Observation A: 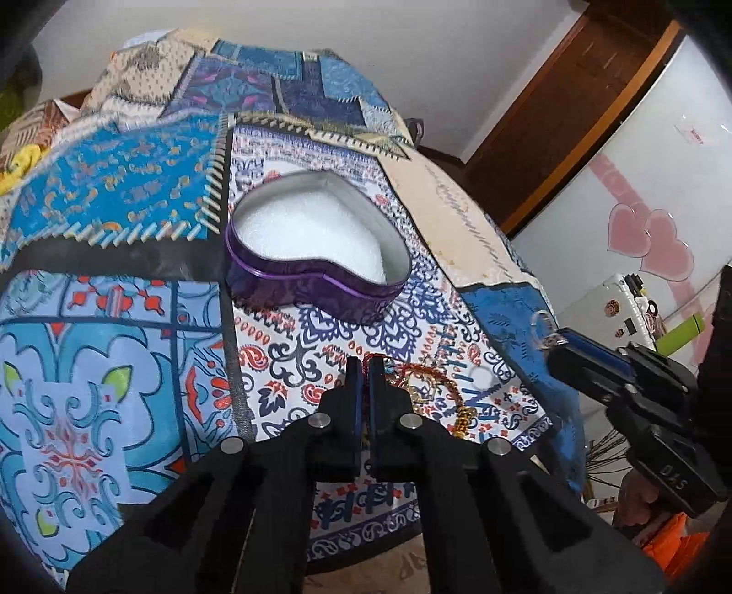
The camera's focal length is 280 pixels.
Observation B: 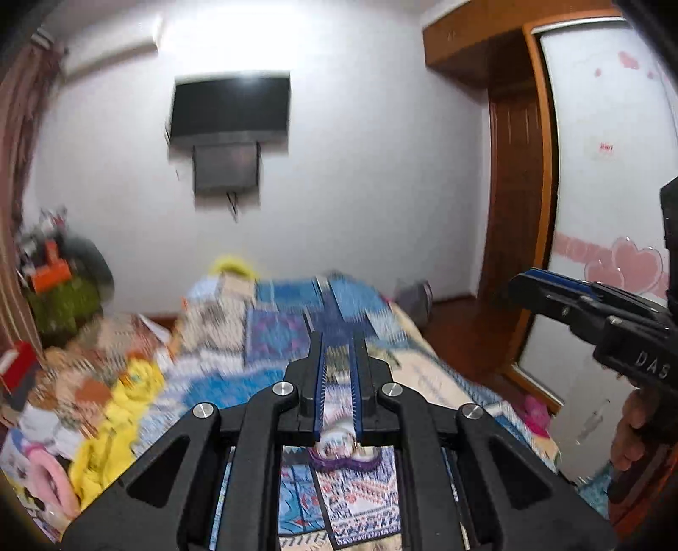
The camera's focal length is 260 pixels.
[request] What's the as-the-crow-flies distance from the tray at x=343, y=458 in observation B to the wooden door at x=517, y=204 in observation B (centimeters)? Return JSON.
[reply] {"value_cm": 215.0}
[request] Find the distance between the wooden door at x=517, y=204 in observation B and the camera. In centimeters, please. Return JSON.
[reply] {"value_cm": 168.6}
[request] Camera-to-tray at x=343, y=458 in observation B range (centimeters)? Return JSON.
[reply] {"value_cm": 28.6}
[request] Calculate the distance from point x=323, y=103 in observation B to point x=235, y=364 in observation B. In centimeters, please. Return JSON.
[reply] {"value_cm": 157.6}
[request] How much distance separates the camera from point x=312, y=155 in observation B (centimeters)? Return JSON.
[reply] {"value_cm": 151.9}
